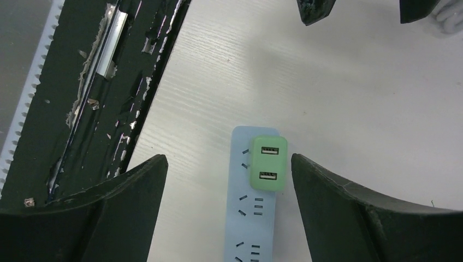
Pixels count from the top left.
Operator: Is the green plug beyond a 8 cm straight-line reach from the fingertips of the gripper?
[A] No [B] Yes
Robot: [A] No
Operator: On the screen, to get to the green plug, which vertical direction does the light blue power strip need to take?
[A] down [B] up
Robot: [B] up
Operator: What's the sideways direction that gets the gripper clear of the light blue power strip?
[A] left [B] right
Robot: [A] left
